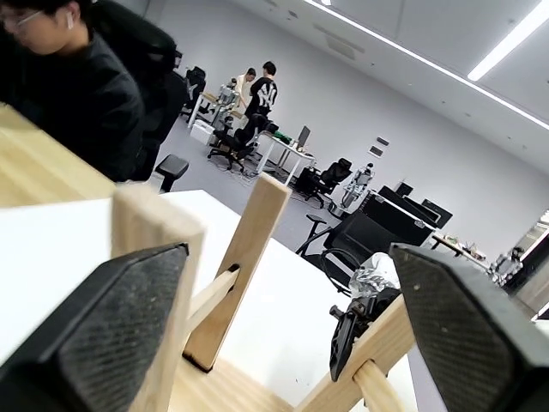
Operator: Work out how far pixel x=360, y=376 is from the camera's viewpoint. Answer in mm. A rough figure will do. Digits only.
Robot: 247
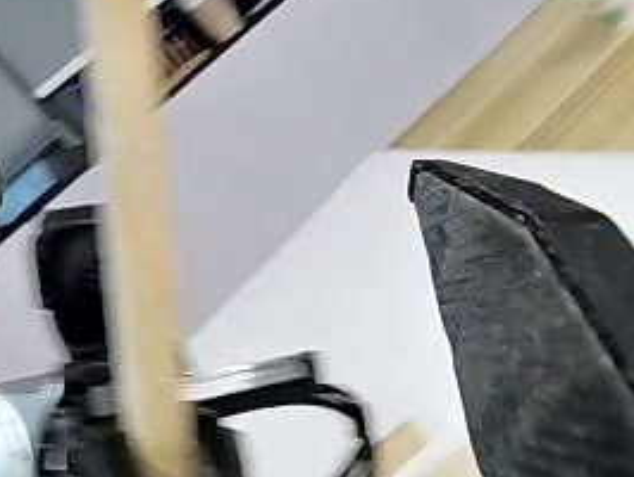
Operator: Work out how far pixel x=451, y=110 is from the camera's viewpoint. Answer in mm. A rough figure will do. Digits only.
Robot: 1128
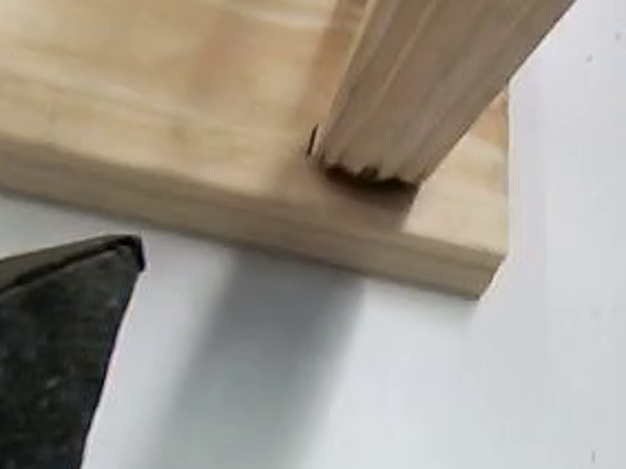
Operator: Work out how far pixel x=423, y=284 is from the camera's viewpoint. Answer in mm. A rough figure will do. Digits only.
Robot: 221
